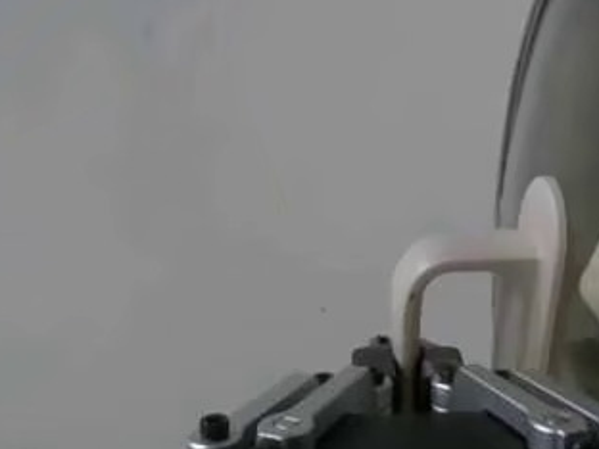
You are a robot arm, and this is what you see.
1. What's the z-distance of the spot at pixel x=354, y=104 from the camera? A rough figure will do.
Approximately 0.49 meters.
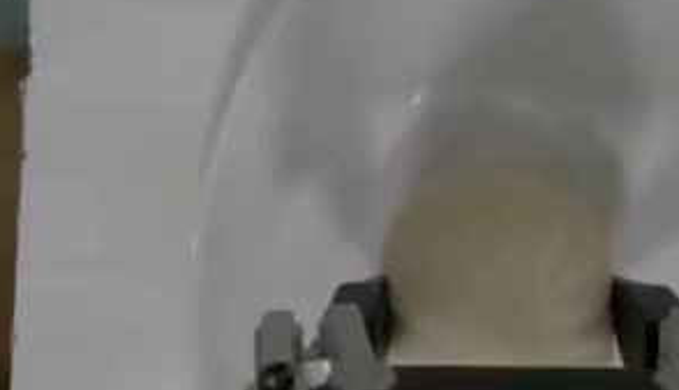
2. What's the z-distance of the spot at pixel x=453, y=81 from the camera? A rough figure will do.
Approximately 0.23 meters.
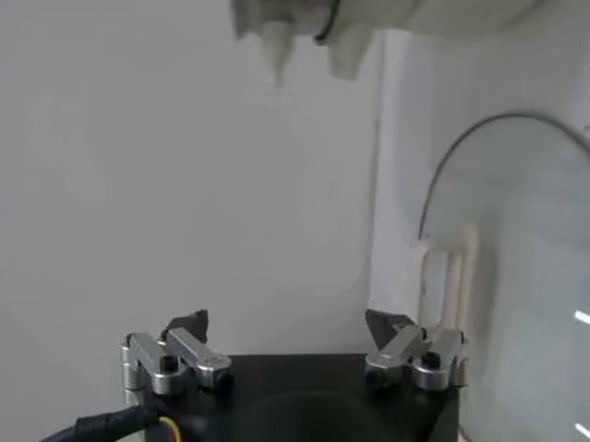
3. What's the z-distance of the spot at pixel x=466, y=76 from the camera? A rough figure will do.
Approximately 0.39 meters.
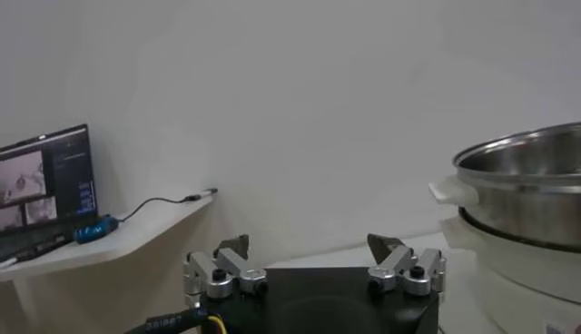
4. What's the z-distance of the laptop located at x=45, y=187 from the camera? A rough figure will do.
Approximately 0.79 meters.
